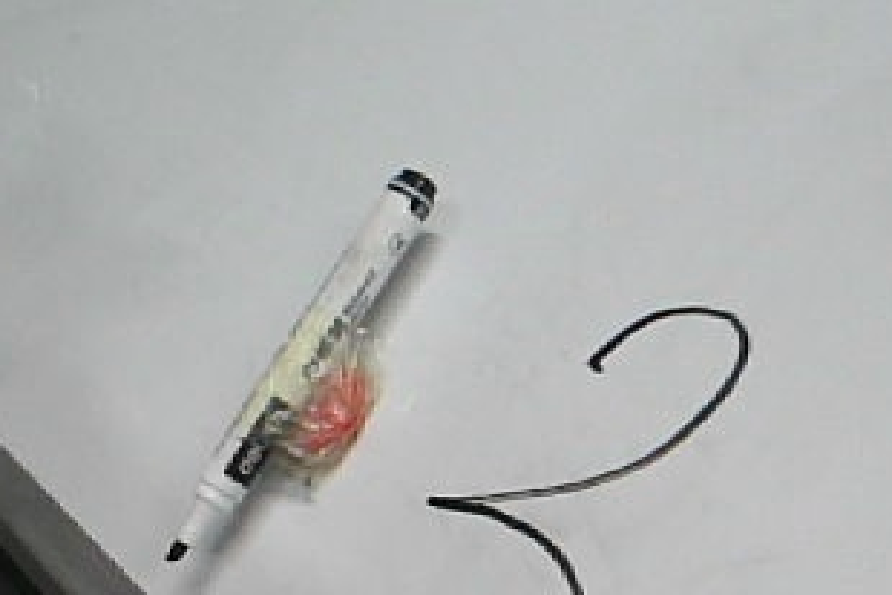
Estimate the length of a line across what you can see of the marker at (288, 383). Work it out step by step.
True size ≈ 13.8 cm
Endpoints: (173, 559), (424, 176)
Size in pixels = √((424 − 173)² + (559 − 176)²) = 458 px
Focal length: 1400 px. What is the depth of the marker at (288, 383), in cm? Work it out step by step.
Depth = focal length × true size ÷ size in pixels = 1400 × 13.8 ÷ 458 = 42.2 cm
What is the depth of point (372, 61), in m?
0.498
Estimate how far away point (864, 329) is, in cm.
32.7
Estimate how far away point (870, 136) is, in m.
0.350
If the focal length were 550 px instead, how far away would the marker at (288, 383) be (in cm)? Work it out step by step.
Depth = focal length × true size ÷ size in pixels = 550 × 13.8 ÷ 458 = 16.6 cm
